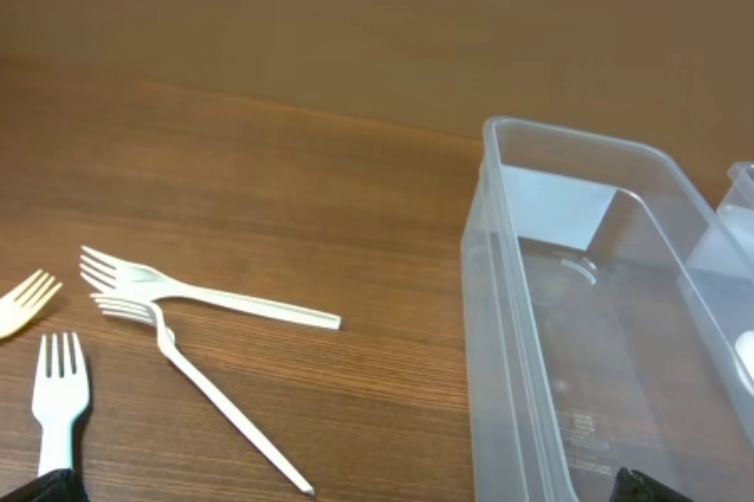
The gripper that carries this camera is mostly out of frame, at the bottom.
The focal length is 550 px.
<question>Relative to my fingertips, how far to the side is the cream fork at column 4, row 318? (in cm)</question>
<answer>left 19.4</answer>
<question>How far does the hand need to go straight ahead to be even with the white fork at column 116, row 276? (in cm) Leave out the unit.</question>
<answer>24.7</answer>
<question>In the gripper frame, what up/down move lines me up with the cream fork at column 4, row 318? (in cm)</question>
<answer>down 6.8</answer>
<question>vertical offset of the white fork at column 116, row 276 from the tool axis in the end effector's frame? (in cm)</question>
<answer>down 6.4</answer>
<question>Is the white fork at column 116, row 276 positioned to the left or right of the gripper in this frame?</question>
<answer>left</answer>
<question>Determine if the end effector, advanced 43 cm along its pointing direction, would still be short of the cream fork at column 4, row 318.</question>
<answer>nope</answer>
